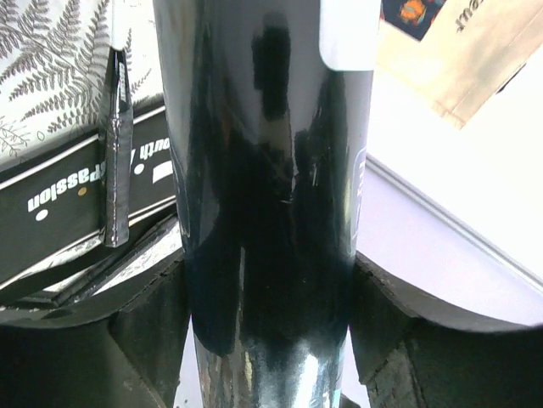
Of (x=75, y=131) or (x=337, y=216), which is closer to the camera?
(x=337, y=216)

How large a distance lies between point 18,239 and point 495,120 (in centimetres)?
76.9

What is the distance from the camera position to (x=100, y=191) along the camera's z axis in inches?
12.53

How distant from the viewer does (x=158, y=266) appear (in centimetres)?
11.0

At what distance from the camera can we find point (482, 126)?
2.203 feet

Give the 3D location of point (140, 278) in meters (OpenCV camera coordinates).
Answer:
(-0.039, 0.021, 0.098)

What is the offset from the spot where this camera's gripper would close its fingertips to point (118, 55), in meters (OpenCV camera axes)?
(-0.105, -0.124, 0.077)

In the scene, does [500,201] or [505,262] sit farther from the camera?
[505,262]

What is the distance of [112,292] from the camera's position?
8.7 centimetres

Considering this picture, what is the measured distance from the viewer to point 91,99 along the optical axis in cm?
25.9

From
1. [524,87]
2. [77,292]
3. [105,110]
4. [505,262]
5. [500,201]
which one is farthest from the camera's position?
[505,262]

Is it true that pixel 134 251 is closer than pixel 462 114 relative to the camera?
No

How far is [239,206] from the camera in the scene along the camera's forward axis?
88 millimetres

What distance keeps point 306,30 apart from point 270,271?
61 millimetres

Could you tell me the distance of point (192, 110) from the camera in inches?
3.27

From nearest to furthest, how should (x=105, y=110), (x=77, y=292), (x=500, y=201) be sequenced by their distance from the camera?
(x=105, y=110) < (x=77, y=292) < (x=500, y=201)

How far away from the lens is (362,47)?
0.261ft

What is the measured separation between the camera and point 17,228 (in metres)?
0.259

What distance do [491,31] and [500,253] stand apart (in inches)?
31.90

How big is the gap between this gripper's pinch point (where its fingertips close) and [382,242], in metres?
0.884

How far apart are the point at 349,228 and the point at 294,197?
0.024m

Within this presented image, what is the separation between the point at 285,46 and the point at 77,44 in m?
0.217

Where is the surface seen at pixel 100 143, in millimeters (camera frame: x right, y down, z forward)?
(-143, -53, 273)

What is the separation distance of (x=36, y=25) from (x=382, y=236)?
0.926 m

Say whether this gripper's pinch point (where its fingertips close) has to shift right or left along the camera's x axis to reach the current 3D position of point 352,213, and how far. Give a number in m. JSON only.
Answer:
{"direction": "right", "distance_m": 0.026}

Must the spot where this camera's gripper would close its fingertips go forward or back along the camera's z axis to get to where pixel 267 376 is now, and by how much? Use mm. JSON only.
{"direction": "back", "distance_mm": 39}

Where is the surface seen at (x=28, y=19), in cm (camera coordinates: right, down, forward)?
(-14.2, -10.9, 19.1)
